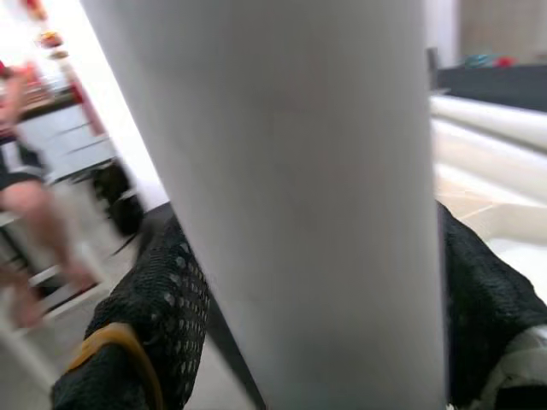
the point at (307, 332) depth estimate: 5.6 centimetres
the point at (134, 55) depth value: 4.8 centimetres
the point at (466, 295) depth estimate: 6.2 centimetres
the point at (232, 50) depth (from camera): 4.3 centimetres
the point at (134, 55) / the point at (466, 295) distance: 6.6 centimetres
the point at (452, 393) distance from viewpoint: 6.3 centimetres
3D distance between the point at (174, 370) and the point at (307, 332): 2.5 centimetres
